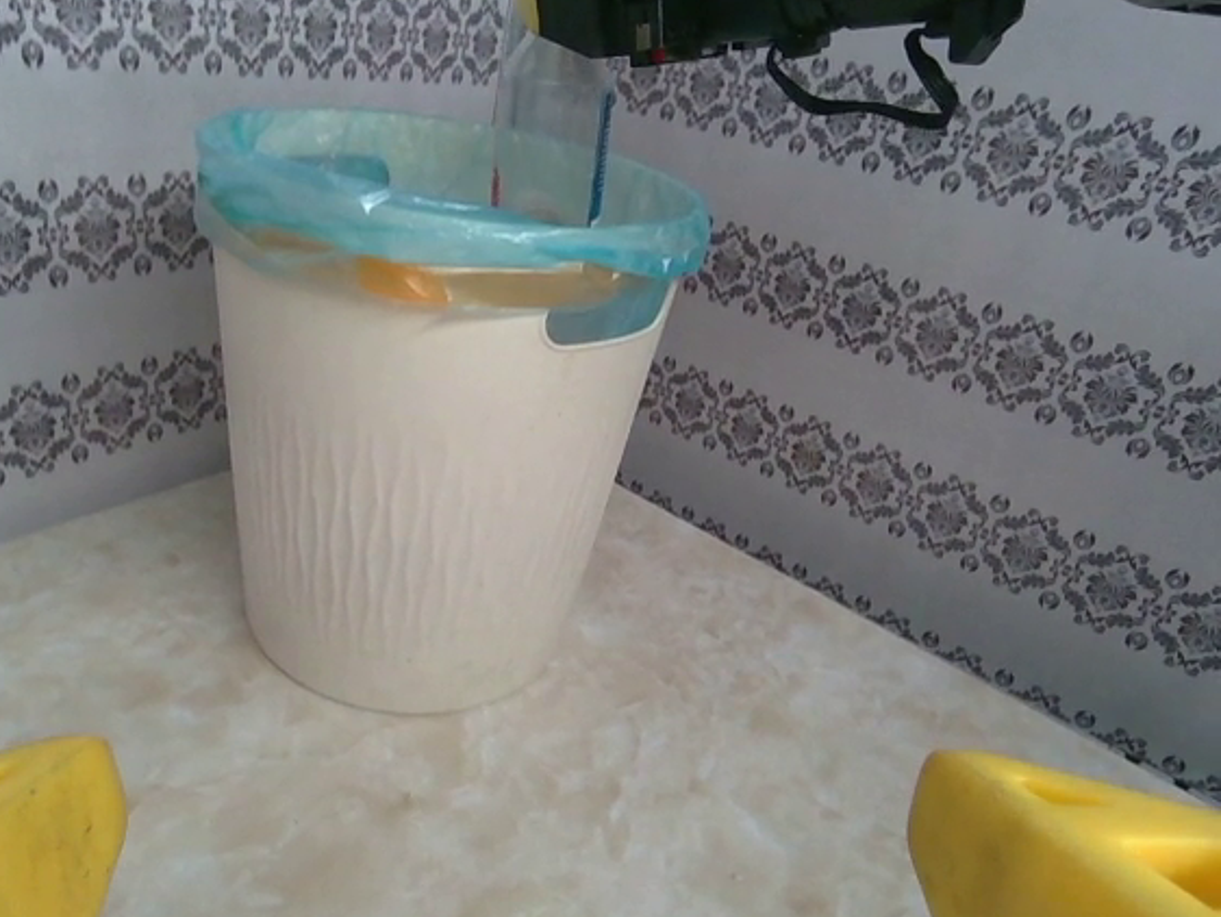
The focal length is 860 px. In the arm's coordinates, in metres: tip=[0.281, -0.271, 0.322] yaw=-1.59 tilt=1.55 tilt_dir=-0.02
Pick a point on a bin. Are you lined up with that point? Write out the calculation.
Bin: at (407, 511)
Going straight down, the gripper lands: below the picture
Offset right in the picture ≈ -0.032 m
Offset up in the picture ≈ 0.300 m
Picture right, in the arm's axes = (cos(yaw), sin(yaw)) = (cos(-1.59), sin(-1.59)) = (-0.019, -1.000)
Picture up, in the arm's axes = (-sin(yaw), cos(yaw)) = (1.000, -0.019)
Move = offset right × picture right + offset up × picture up = -0.032 × (-0.019, -1.000) + 0.300 × (1.000, -0.019) = (0.301, 0.026) m
New position = tip + move = (0.281, -0.271) + (0.301, 0.026) = (0.582, -0.245) m
Distance to move = √(0.301² + 0.026²) = 0.302 m
Lined up (within 0.02 m)? 0.302 ≥ 0.02, so no
